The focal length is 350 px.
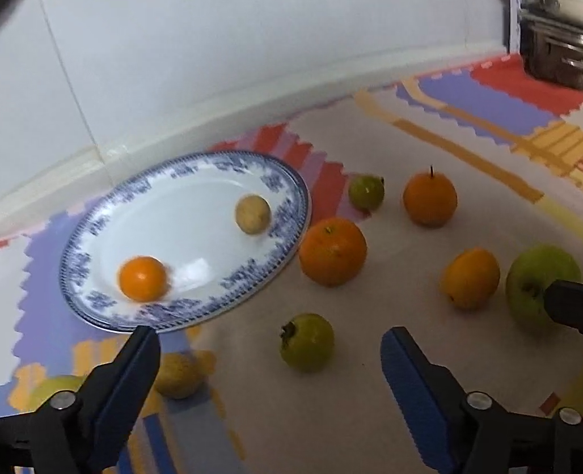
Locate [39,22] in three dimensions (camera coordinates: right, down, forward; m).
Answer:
(-0.232, -0.204, 0.216)

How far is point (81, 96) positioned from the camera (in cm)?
28.1

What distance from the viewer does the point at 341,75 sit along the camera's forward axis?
396 mm

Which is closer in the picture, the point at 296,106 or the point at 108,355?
the point at 108,355

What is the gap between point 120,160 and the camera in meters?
0.327

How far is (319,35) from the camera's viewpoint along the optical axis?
366 mm

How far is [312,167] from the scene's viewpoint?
32.2cm

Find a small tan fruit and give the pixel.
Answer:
(253, 214)

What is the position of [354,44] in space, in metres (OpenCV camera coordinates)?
(0.084, -0.245, 0.392)

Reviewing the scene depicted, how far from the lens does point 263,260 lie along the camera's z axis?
22.2cm

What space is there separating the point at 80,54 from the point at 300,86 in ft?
0.811

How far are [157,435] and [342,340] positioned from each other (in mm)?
111

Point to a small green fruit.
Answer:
[307, 342]

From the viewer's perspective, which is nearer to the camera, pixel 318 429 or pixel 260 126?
pixel 318 429

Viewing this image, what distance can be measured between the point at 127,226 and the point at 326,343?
0.705 feet

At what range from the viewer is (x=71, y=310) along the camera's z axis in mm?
206

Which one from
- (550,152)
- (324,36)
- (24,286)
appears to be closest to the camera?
(24,286)

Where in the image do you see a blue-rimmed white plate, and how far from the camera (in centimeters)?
[273, 189], 28.4 centimeters

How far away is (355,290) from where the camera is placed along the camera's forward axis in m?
0.206

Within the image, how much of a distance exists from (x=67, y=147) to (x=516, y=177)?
442 mm
